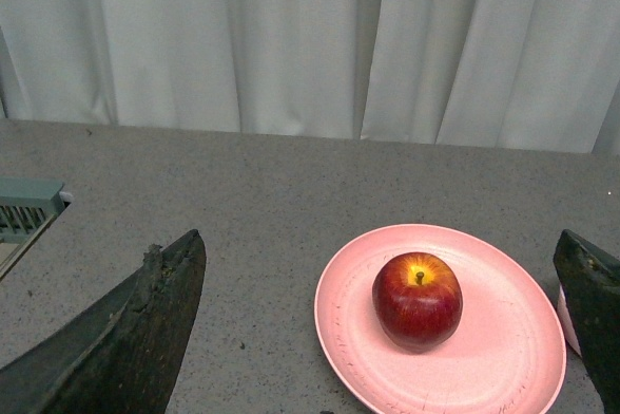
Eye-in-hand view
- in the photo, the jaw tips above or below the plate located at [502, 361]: above
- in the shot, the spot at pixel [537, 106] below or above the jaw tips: above
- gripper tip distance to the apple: 26 centimeters
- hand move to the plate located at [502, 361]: 14 centimeters right, 27 centimeters down and 16 centimeters forward
